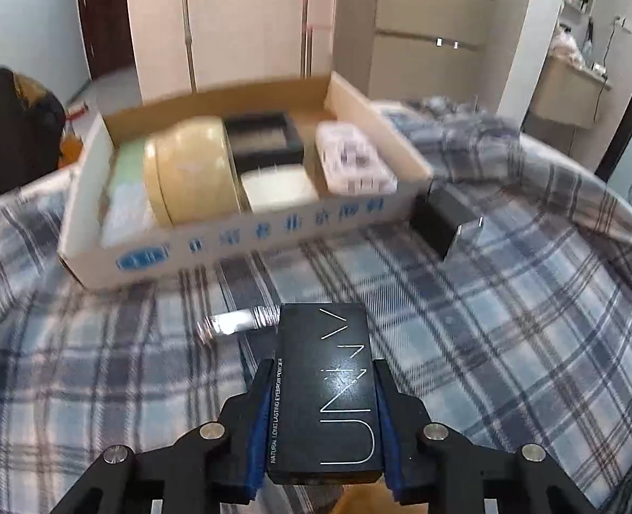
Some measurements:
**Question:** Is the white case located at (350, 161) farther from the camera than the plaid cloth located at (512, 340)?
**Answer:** Yes

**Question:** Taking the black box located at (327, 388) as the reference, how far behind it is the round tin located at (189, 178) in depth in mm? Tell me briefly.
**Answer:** Close to 58 millimetres.

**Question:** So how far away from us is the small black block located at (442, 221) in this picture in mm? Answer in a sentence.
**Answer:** It's about 199 millimetres away.

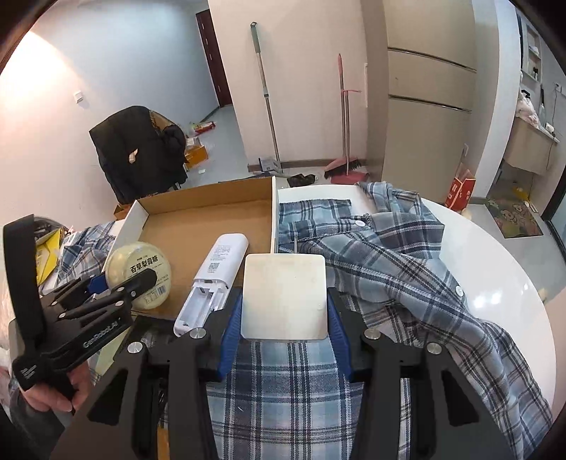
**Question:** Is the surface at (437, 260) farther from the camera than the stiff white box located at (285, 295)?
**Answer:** Yes

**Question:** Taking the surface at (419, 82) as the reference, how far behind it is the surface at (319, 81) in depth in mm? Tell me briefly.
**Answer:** Close to 456 millimetres.

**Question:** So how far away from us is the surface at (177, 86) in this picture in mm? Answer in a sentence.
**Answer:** It's about 2268 millimetres away.

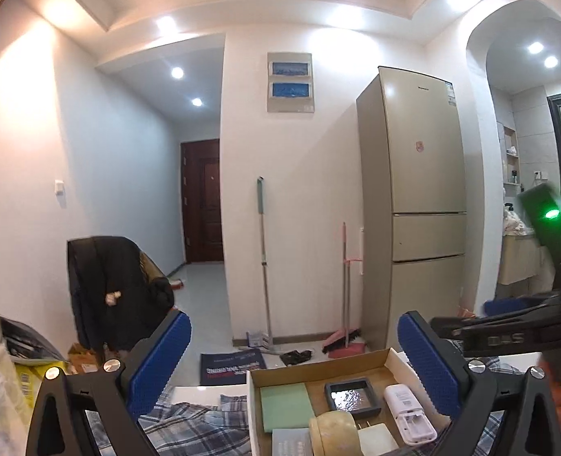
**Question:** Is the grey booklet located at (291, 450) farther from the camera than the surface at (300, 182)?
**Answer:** No

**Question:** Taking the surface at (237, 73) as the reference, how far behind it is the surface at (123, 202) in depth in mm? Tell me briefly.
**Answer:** Close to 774 millimetres.

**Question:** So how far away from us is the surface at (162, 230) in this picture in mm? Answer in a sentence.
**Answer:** It's about 3302 millimetres away.

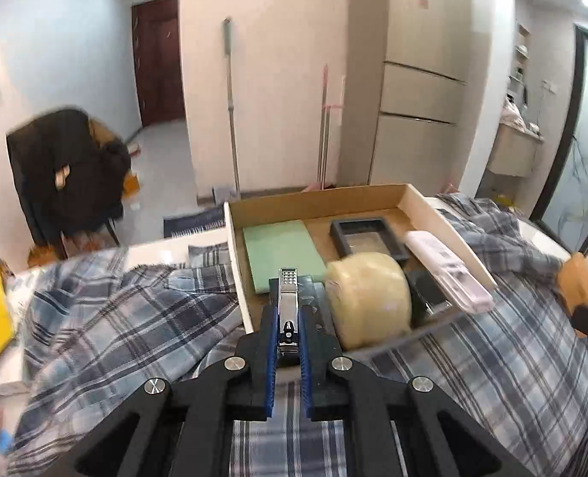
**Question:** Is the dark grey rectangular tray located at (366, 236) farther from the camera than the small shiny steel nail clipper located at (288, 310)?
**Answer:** Yes

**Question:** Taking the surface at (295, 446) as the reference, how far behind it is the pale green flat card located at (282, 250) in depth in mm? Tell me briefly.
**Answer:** Close to 131 millimetres.

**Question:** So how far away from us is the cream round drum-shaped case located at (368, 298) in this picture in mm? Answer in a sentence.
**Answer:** It's about 159 millimetres away.

